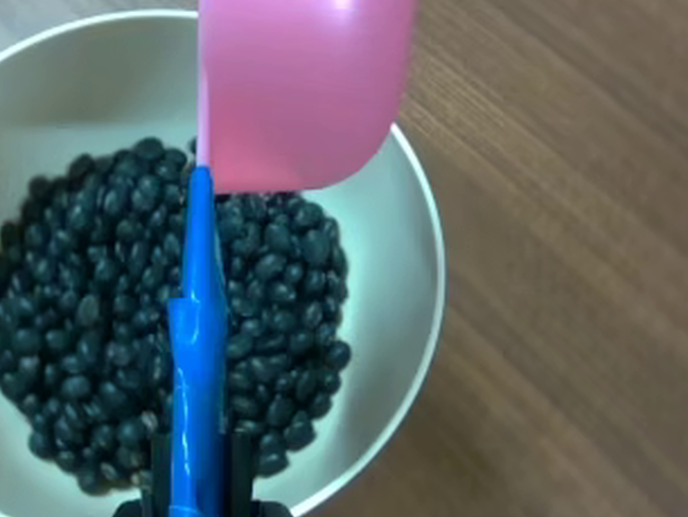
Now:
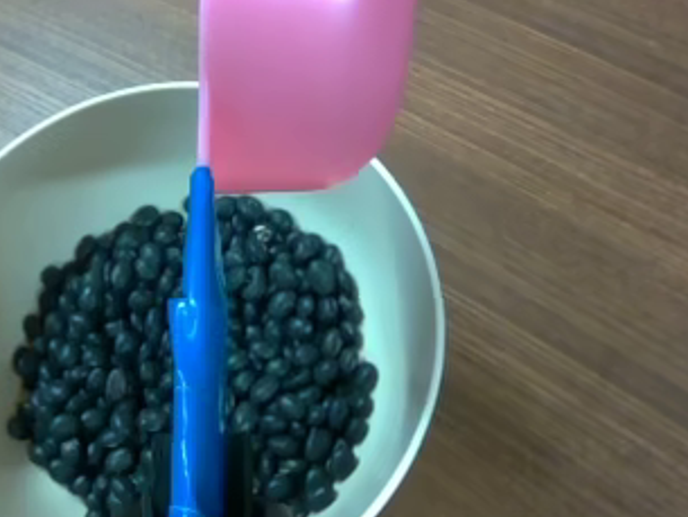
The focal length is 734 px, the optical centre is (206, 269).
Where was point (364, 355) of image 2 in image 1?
[340, 334]
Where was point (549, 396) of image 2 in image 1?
[499, 412]
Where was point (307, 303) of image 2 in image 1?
[296, 271]
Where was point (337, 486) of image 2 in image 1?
[290, 455]
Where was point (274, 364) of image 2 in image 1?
[250, 324]
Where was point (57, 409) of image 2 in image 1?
[22, 323]
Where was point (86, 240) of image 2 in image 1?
[83, 159]
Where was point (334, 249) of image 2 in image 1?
[333, 223]
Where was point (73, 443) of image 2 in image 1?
[32, 361]
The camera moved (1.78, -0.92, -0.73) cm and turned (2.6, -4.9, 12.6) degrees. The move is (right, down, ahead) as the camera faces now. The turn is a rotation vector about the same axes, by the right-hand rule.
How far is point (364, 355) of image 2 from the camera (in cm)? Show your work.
In image 1: (340, 334)
Lens distortion: small
Corrected for the turn = (340, 334) rotated by (-2.6, 4.9, -12.6) degrees = (421, 331)
Shift in x = 421 - 364 = 57 px
Pixels from centre = 421 - 206 = 215 px
Depth = (focal length · move right - pixels from centre · move ahead) / shift = (734 · 1.78 - 215 · (-0.73)) / 57 = (1306.52 - (-156.95)) / 57 = 1463.47 / 57 = 25.7 cm
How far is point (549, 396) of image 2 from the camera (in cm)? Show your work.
In image 1: (499, 412)
Lens distortion: small
Corrected for the turn = (499, 412) rotated by (-2.6, 4.9, -12.6) degrees = (606, 375)
Shift in x = 606 - 549 = 57 px
Pixels from centre = 606 - 206 = 400 px
Depth = (focal length · move right - pixels from centre · move ahead) / shift = (734 · 1.78 - 400 · (-0.73)) / 57 = (1306.52 - (-292)) / 57 = 1598.52 / 57 = 28.0 cm
